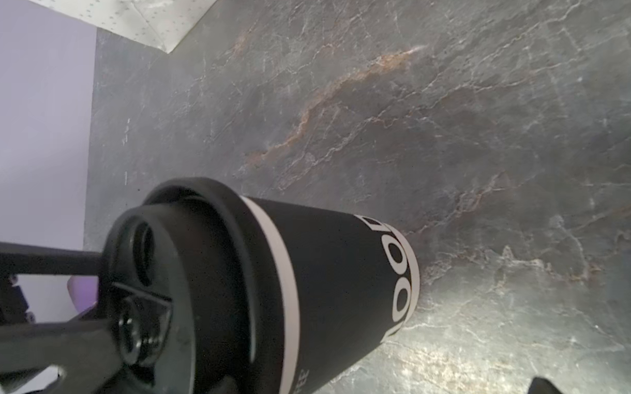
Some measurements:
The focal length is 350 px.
camera-to-surface at (240, 50) distance - 0.320 metres.
range to the surface at (385, 266) - 0.143 metres.
depth of the surface at (76, 118) - 0.681 metres.
dist the surface at (252, 160) to the surface at (542, 32) - 0.222 metres.
the surface at (333, 4) range from camera - 0.239 metres.
closer to camera (the surface at (252, 160) vs the surface at (193, 114)) - The surface at (252, 160).
